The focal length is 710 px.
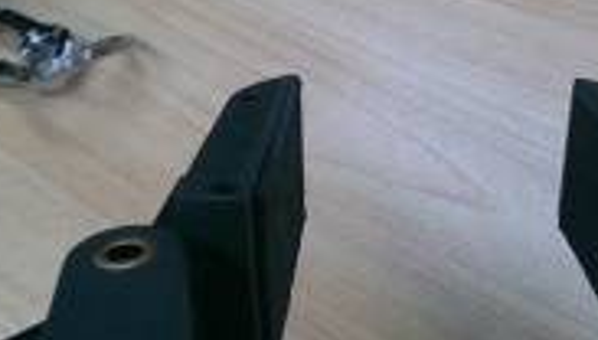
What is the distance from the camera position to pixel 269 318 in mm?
79

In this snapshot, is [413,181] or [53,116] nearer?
[413,181]

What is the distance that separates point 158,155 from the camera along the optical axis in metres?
0.173

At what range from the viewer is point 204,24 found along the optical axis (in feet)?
0.625

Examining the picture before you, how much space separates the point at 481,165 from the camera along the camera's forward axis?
0.147m

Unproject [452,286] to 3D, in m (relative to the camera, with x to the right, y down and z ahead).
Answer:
(0.030, 0.022, 0.136)

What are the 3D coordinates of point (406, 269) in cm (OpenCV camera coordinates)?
(2.2, 1.9, 14.1)

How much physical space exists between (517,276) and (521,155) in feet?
0.087

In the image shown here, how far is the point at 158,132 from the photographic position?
0.176 metres

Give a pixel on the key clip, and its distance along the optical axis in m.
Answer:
(17, 47), 0.207 m

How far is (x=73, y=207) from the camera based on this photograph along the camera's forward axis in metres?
0.172

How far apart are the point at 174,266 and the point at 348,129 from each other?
9.5 centimetres

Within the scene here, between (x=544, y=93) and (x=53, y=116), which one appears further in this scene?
(x=53, y=116)

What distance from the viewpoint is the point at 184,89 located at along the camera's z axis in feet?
0.593

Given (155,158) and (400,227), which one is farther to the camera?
(155,158)

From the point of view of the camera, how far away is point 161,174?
0.556 feet
